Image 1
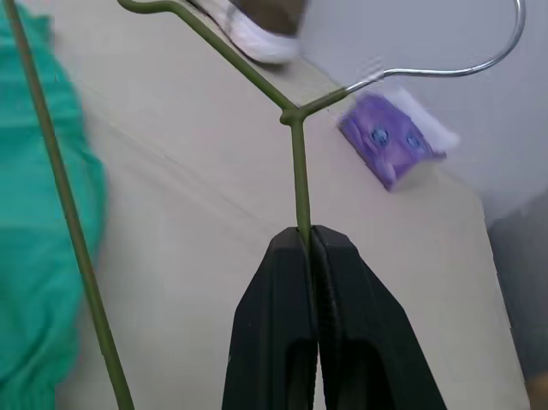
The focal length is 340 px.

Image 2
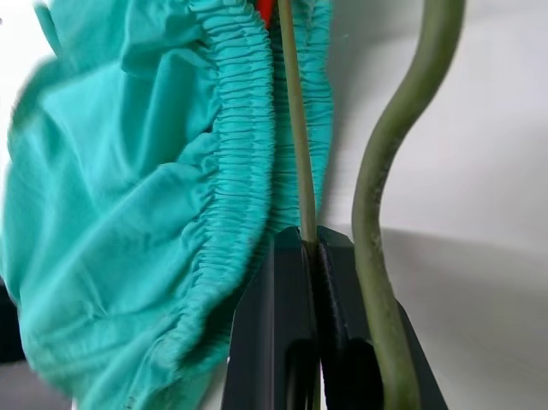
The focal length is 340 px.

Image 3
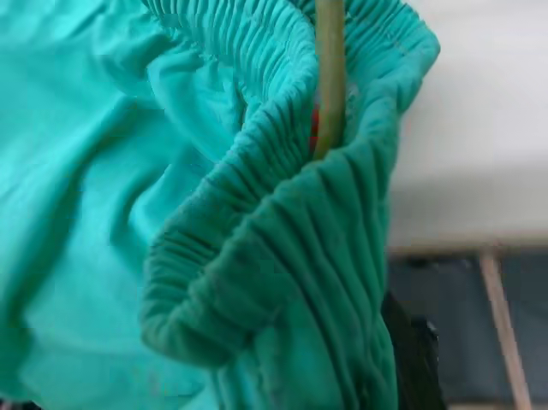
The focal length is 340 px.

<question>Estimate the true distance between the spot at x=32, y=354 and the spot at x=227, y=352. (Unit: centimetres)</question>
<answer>Close to 9.3 cm.</answer>
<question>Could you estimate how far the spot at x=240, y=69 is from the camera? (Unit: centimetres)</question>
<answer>10.6 cm from the camera.</answer>
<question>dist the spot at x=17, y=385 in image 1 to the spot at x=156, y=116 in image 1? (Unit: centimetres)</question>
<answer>Approximately 23.0 cm.</answer>
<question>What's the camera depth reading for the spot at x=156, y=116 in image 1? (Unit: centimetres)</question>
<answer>About 30.5 cm from the camera.</answer>
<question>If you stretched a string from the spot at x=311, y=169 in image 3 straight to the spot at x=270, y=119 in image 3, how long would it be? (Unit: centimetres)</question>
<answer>Just about 1.6 cm.</answer>
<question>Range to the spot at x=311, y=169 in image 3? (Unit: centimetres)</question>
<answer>That's 6.3 cm.</answer>
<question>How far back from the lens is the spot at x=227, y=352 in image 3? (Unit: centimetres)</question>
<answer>I'd estimate 6.1 cm.</answer>
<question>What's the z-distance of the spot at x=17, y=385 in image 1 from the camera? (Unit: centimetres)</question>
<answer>Around 13.2 cm.</answer>
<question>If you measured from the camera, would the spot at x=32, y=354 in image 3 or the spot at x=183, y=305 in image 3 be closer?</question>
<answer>It looks like the spot at x=183, y=305 in image 3 is nearer.</answer>
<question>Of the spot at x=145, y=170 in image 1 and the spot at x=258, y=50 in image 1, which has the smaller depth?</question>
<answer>Looks like the spot at x=145, y=170 in image 1.</answer>
